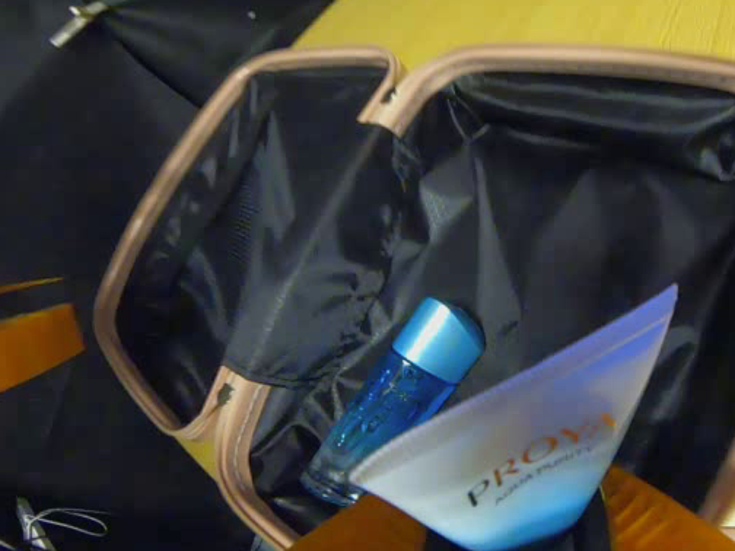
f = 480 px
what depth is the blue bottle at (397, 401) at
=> About 23.3 centimetres
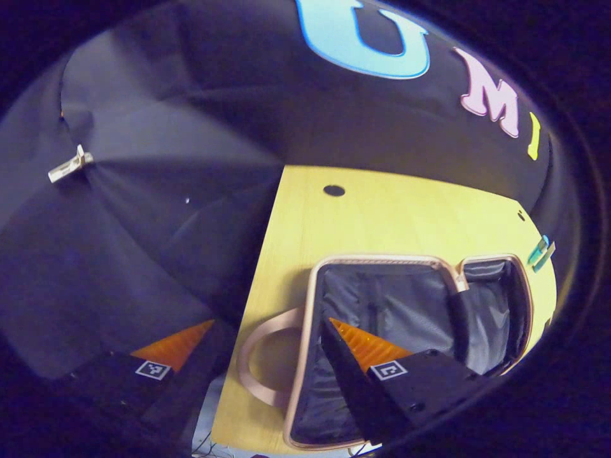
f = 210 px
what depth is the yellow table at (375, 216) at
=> About 44.2 centimetres
